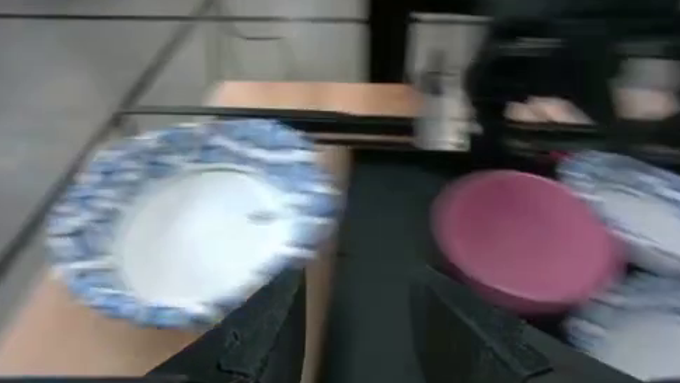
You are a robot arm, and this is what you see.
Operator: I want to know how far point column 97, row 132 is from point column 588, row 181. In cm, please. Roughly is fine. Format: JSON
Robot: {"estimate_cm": 209}
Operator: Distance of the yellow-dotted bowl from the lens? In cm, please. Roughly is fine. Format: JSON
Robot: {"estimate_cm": null}
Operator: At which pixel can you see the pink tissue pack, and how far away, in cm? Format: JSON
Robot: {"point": null, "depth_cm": null}
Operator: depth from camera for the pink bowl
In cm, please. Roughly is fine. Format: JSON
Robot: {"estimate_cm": 44}
